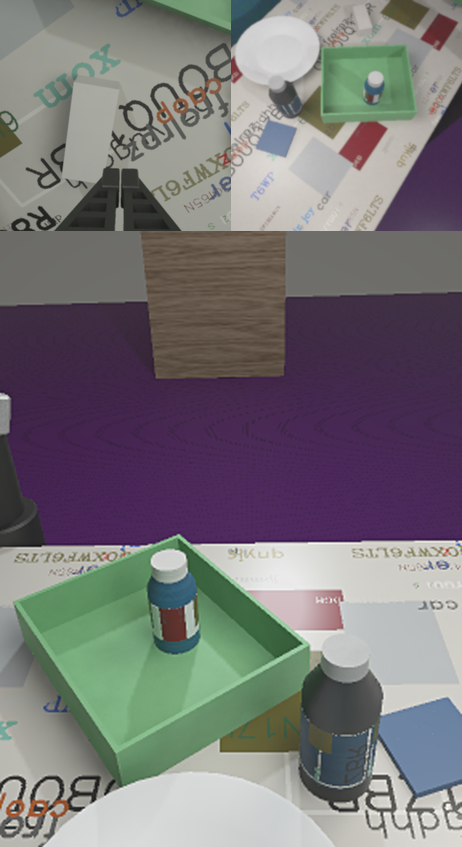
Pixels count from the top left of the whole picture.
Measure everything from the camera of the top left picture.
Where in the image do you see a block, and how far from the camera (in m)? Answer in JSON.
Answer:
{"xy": [90, 128], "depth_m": 0.235}

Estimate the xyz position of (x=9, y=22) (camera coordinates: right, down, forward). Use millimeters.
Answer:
(-83, -72, 238)

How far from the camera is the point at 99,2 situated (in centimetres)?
23.2

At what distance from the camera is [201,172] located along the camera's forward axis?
0.276 metres

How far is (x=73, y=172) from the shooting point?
9.72 inches

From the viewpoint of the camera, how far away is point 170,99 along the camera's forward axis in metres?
0.255

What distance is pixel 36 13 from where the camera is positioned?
0.235 m

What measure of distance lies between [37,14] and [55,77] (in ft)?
0.166

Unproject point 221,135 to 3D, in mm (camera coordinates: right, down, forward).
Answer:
(93, 18, 265)

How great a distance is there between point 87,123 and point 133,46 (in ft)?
0.236

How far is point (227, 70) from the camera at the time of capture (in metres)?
0.247

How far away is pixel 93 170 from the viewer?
246 millimetres

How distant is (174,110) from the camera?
0.258 m
